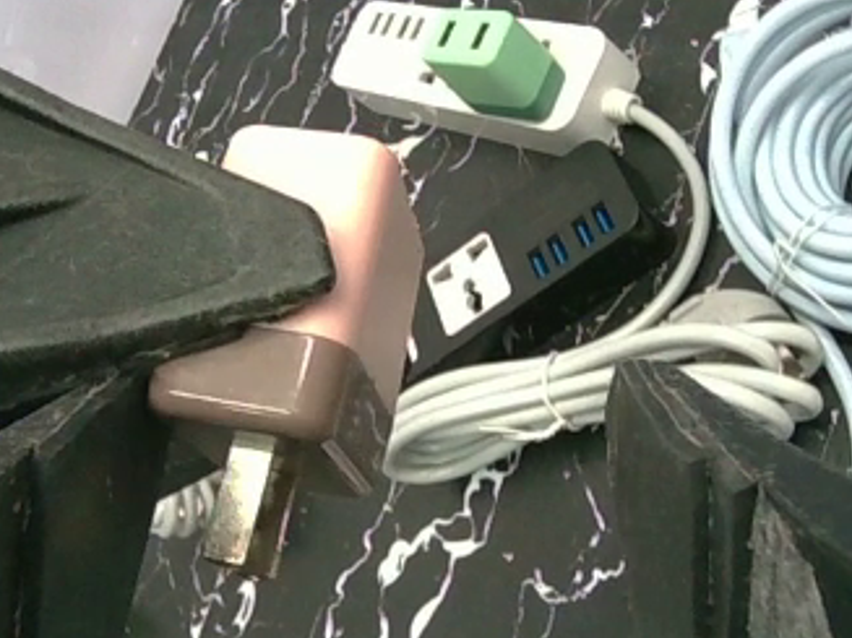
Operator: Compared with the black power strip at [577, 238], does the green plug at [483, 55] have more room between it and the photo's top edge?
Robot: no
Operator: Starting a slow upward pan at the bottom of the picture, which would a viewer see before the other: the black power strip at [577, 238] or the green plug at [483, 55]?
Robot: the black power strip
